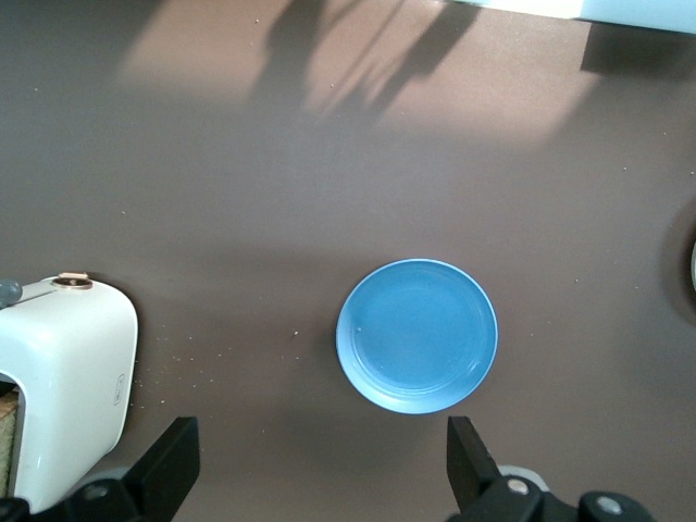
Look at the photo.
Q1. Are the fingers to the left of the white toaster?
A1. no

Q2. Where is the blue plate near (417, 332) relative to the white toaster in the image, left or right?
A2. right

